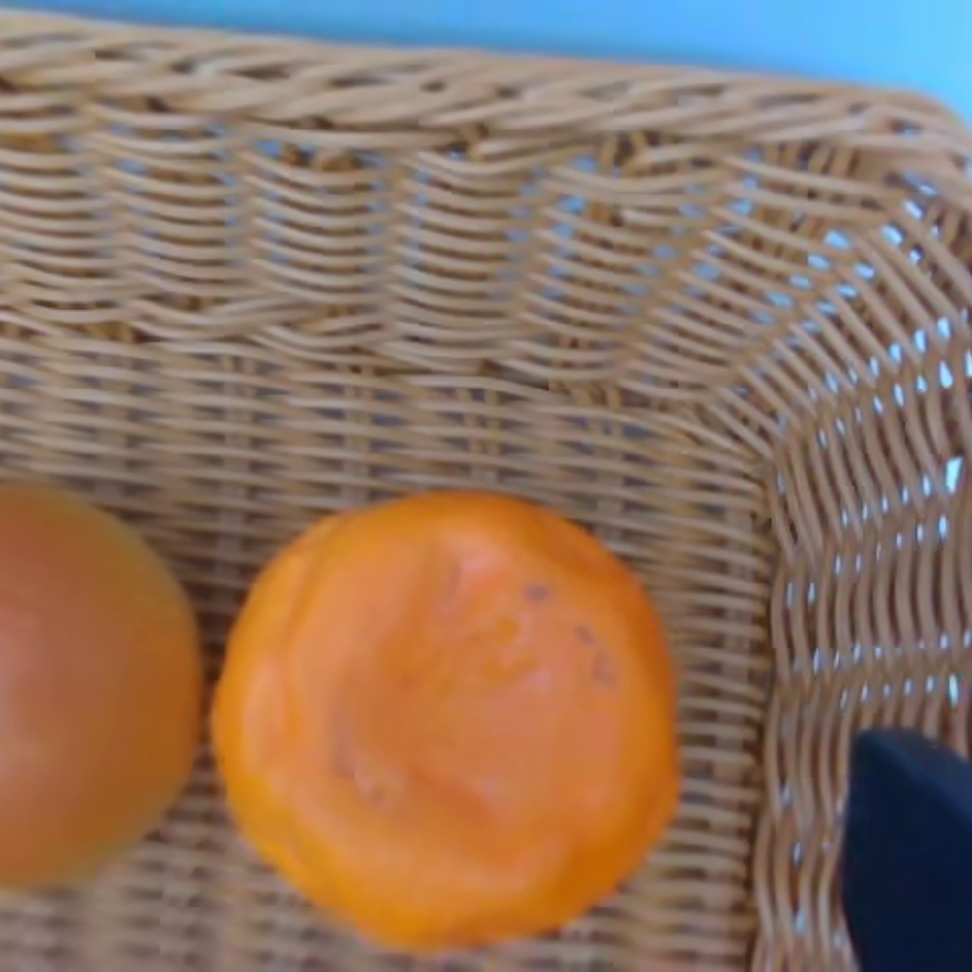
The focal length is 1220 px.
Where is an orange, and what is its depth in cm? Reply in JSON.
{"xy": [446, 709], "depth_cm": 18.9}
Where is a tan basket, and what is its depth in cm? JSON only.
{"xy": [316, 244], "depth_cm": 22.9}
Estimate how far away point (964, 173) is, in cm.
19.5
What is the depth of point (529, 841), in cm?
18.6
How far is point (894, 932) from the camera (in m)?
0.110
